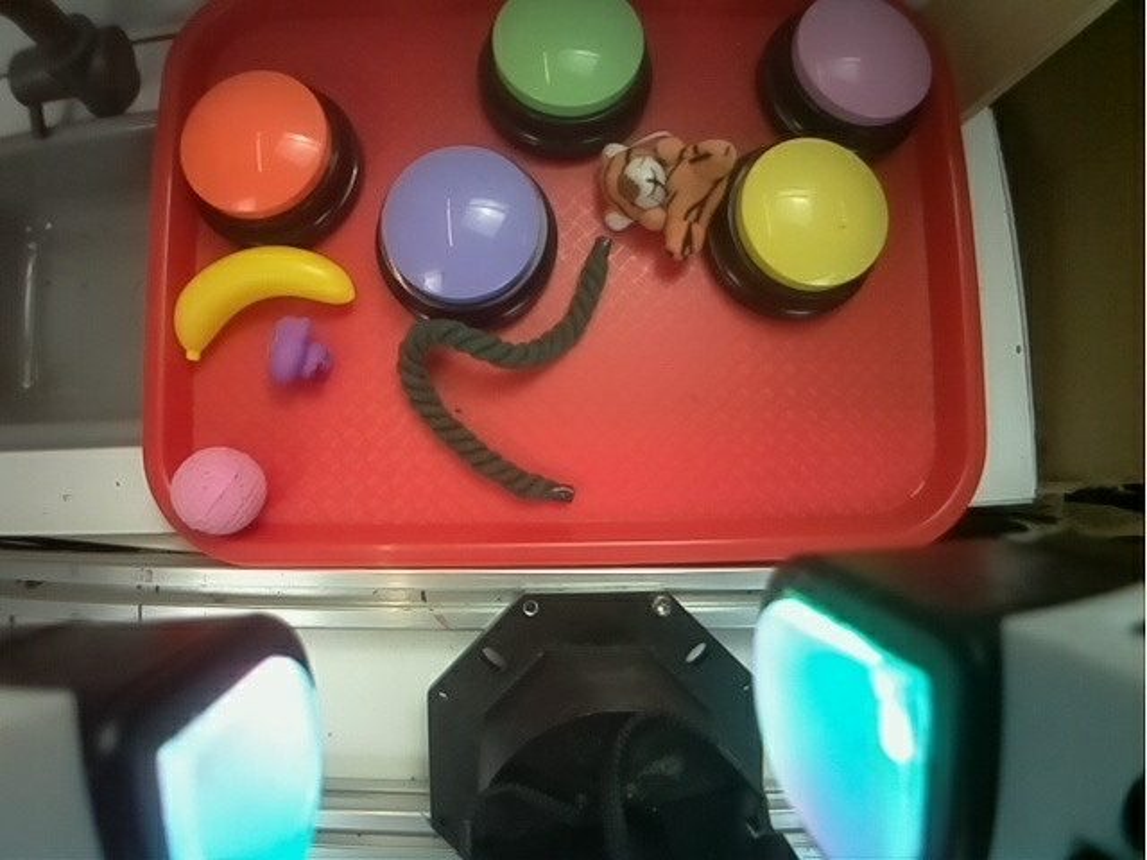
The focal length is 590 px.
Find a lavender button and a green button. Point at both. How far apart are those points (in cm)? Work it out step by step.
Lavender button: at (466, 223), depth ≈ 25.9 cm
Green button: at (567, 56), depth ≈ 26.7 cm
Gap in the image plane ≈ 9.4 cm
Depth gap = 26.7 - 25.9 = 0.8 cm
Straight-line distance = sqrt(gap in the image plane^2 + depth gap^2) = sqrt(9.4^2 + 0.8^2) = 9.4 cm
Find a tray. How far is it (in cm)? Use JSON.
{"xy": [807, 484], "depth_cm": 29.4}
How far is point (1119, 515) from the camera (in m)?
0.293
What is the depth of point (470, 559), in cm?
28.0
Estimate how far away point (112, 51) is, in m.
0.277
